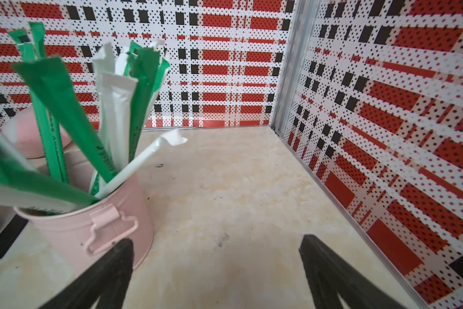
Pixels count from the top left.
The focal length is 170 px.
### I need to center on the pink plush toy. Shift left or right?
Left

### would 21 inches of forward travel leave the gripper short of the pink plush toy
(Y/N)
N

